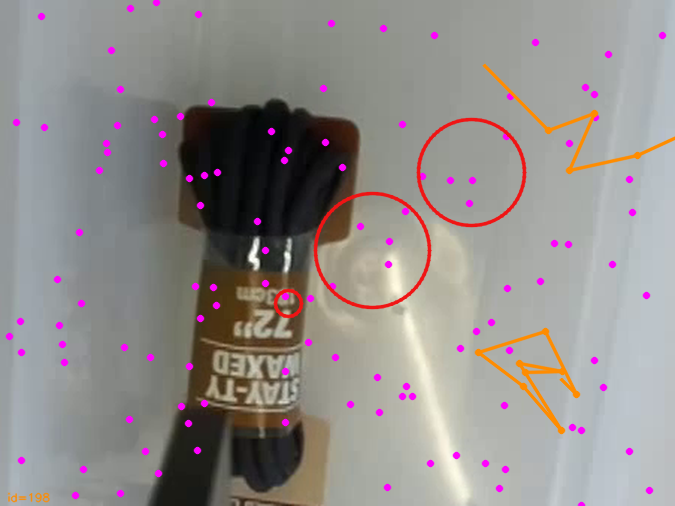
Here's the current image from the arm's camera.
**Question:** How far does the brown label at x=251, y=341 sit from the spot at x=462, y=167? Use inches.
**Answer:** About 3.2 inches.

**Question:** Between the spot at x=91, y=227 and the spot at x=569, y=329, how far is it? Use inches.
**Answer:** About 5.7 inches.

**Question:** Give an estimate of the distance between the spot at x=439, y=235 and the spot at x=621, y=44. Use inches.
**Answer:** About 2.8 inches.

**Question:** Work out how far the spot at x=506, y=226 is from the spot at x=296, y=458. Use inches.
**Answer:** About 3.6 inches.

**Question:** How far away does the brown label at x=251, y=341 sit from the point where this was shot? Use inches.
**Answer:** About 11.2 inches.

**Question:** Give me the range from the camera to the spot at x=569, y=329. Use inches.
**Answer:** About 12.8 inches.

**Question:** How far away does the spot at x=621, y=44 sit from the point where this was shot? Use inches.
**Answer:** About 12.1 inches.

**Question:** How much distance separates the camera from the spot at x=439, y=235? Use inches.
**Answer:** About 12.6 inches.

